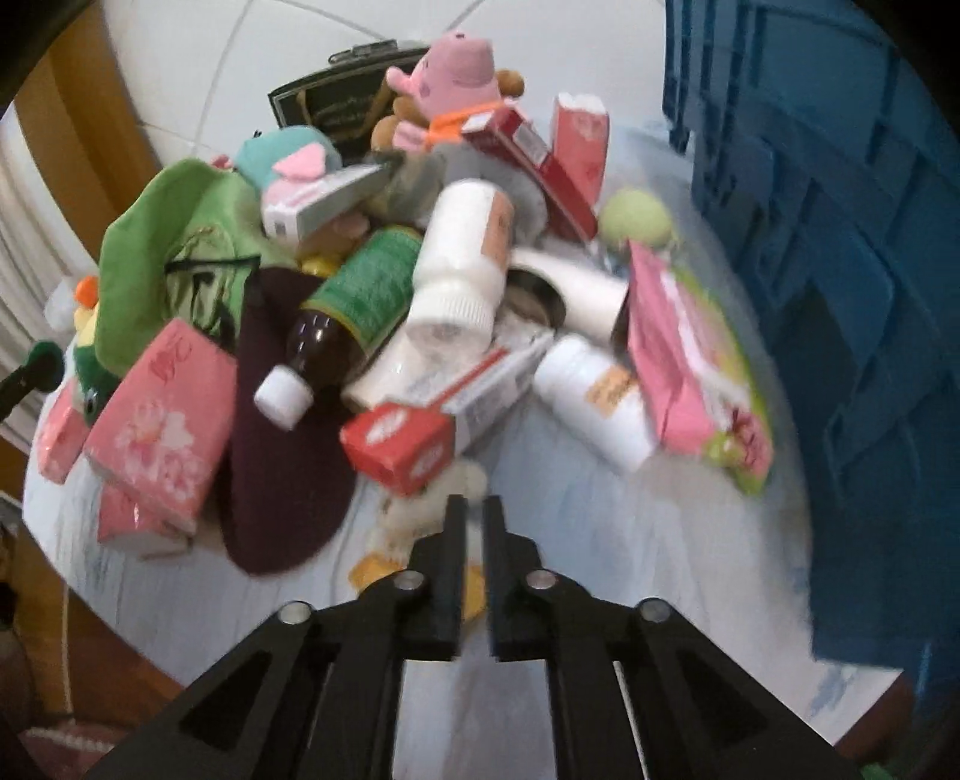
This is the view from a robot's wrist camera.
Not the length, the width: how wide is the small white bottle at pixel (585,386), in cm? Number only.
4.0
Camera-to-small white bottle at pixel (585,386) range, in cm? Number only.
17.1
